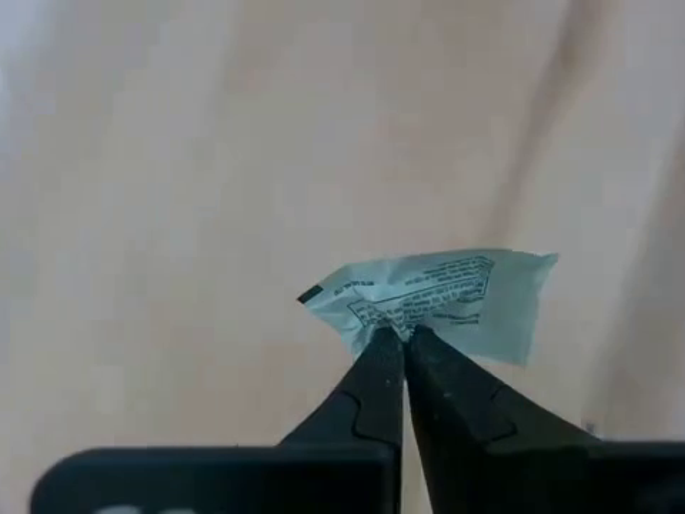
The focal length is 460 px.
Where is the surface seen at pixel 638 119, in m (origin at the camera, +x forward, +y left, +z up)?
(0.159, -0.105, 0.049)

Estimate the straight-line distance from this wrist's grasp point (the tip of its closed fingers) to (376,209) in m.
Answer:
0.066

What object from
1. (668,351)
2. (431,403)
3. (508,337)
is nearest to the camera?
(431,403)

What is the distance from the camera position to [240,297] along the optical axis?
16.3cm

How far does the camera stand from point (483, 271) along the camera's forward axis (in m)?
0.106

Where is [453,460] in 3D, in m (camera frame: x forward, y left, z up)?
(0.070, -0.017, -0.031)

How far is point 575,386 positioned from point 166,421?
138 millimetres

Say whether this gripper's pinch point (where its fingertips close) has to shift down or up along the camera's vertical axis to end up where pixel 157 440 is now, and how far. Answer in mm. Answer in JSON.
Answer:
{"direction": "down", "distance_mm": 42}

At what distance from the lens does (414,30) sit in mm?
172

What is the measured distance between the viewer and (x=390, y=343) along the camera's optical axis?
9.5 centimetres

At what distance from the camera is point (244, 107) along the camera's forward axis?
0.174 metres

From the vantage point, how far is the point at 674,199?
0.506 ft

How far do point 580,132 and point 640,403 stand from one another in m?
0.094

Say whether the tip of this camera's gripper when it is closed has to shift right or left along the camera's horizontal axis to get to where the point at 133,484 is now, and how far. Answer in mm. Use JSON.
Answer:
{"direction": "left", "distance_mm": 30}

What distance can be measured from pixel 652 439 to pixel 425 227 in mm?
100

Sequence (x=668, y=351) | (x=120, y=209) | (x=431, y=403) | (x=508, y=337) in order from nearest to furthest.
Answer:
(x=431, y=403) < (x=508, y=337) < (x=668, y=351) < (x=120, y=209)

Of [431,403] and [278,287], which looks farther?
[278,287]

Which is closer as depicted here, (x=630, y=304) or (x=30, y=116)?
(x=630, y=304)

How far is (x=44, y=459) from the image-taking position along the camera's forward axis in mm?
160

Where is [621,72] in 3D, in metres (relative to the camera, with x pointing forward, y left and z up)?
(0.163, -0.100, 0.066)

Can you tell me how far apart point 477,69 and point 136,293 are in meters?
0.147

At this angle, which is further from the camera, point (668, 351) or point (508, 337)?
point (668, 351)

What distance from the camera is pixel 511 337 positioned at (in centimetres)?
11.4

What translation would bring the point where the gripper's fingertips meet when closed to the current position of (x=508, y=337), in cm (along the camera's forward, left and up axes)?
(0.5, -2.8, 0.0)

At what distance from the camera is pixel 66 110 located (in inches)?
7.08

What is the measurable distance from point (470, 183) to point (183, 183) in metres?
0.104

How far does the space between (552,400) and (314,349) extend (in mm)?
81
